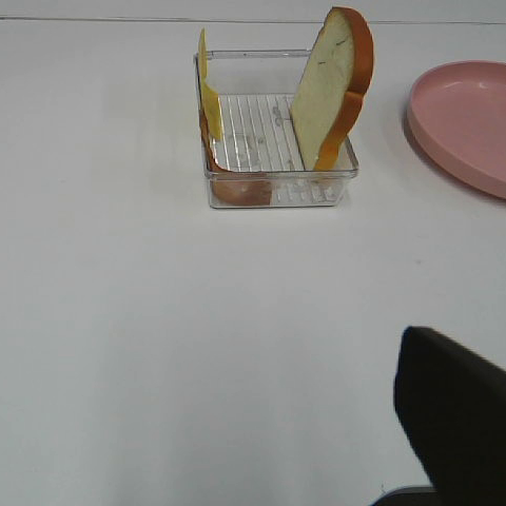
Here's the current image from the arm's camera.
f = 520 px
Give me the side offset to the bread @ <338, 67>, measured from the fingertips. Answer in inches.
Right: 5.2 in.

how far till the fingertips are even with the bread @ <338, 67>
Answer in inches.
Around 14.3 in.

